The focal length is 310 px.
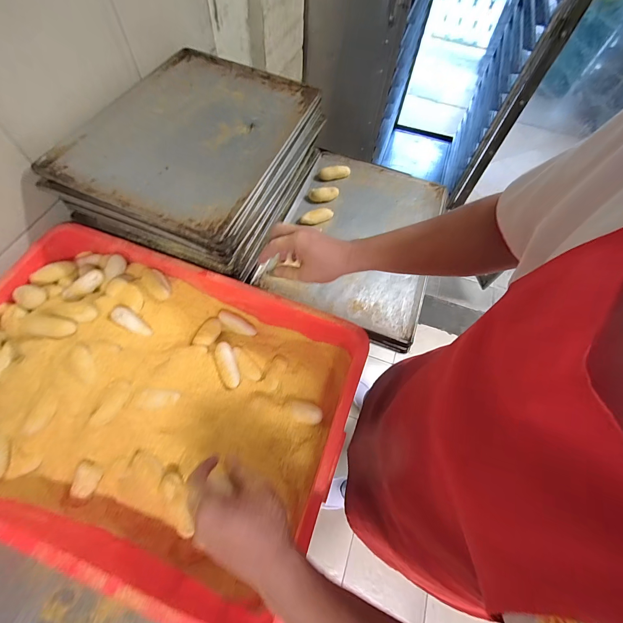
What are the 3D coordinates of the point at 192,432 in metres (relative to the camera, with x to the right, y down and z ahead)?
(-0.177, 0.180, 0.455)

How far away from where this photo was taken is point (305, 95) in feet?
2.16

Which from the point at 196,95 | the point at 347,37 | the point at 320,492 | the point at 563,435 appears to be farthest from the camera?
the point at 347,37

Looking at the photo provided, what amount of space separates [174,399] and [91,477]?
0.497 ft

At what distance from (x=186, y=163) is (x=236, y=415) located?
450mm

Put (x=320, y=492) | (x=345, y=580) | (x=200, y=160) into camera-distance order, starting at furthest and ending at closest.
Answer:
(x=345, y=580) → (x=200, y=160) → (x=320, y=492)

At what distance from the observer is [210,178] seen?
544 mm

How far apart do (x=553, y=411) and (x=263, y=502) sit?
281 millimetres

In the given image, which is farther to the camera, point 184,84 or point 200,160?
point 184,84

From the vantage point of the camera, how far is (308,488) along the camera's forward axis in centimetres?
42.1

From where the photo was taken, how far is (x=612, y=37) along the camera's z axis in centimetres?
92.9

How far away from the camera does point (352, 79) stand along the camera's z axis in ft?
4.77

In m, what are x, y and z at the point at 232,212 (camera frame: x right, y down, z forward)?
(-0.130, -0.163, 0.501)

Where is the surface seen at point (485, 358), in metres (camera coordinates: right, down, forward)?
(0.137, 0.037, 0.239)

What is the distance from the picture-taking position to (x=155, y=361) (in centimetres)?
48.7

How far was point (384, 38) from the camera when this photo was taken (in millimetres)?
1291

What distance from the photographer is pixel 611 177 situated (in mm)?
205

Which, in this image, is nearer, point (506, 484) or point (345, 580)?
point (506, 484)

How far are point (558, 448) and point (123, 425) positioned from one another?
20.06 inches

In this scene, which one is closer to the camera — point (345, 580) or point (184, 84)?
point (184, 84)

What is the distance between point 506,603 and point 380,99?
1.88 metres

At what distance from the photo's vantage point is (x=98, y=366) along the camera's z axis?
0.45 meters

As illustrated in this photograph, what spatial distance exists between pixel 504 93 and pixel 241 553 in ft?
5.85
